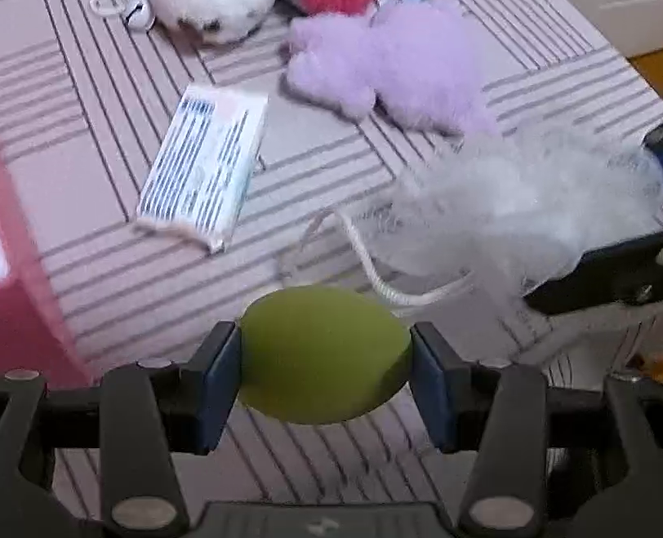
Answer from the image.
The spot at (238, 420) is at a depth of 23.4 cm.
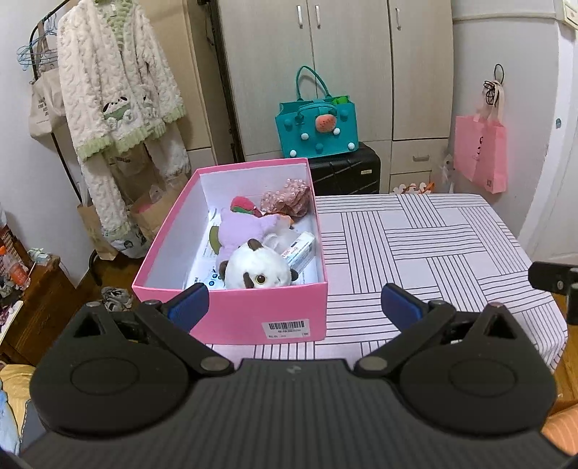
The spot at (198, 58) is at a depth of 102.0 cm.
